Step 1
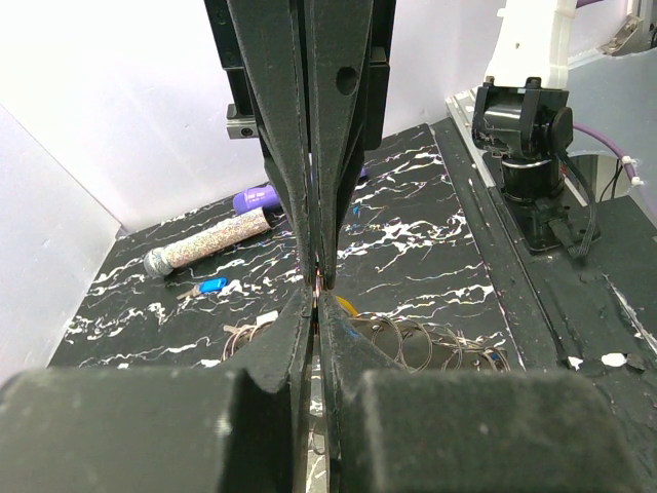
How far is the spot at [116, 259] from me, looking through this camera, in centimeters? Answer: ~82.9 cm
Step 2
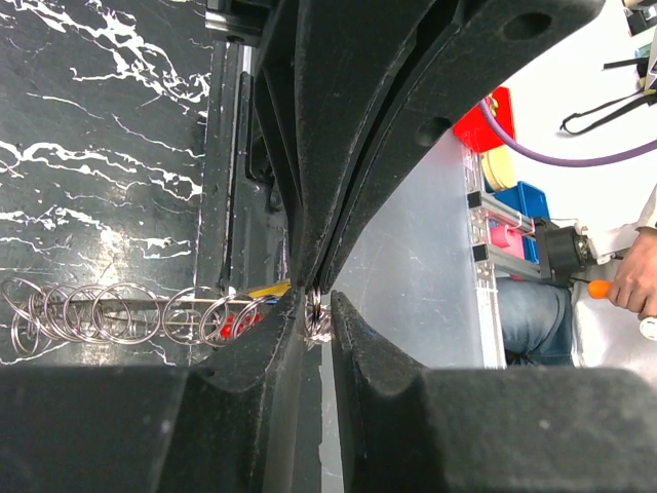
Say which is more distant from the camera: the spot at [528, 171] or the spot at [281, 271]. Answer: The spot at [528, 171]
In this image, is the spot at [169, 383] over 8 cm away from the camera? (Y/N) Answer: N
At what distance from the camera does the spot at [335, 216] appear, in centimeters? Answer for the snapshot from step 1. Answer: ~15.8 cm
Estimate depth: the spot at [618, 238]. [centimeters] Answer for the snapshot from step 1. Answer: ~40.6 cm
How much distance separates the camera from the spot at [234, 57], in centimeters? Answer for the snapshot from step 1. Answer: ~16.2 cm
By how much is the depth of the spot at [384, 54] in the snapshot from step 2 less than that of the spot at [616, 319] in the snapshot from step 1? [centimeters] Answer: 27.9 cm
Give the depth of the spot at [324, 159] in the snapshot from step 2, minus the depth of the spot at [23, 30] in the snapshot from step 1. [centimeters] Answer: -53.3 cm
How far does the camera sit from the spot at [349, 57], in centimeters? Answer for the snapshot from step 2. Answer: ~7.8 cm
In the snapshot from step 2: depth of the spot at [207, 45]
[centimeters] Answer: ~43.5 cm
